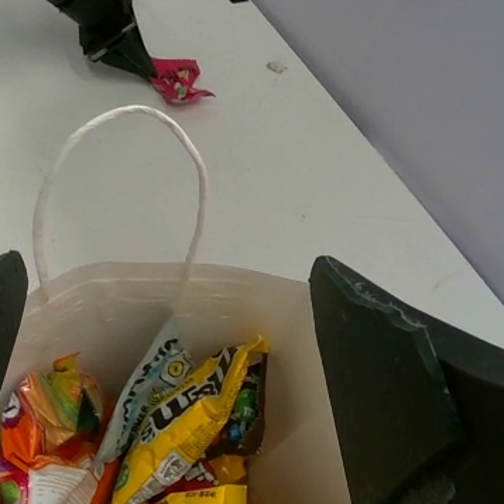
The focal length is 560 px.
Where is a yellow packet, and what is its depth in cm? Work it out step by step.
Location: (182, 425)
Endpoints: (113, 496), (266, 343)
Span in the image = √((266 - 113)² + (496 - 343)²) = 216 px
True span ≈ 11.8 cm
Depth = focal length · true span / span in the image = 560 · 11.8 / 216 = 30.6 cm
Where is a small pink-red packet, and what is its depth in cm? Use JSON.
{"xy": [177, 75], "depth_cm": 73.0}
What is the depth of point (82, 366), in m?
0.30
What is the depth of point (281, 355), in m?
0.32
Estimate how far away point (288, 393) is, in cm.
32.2
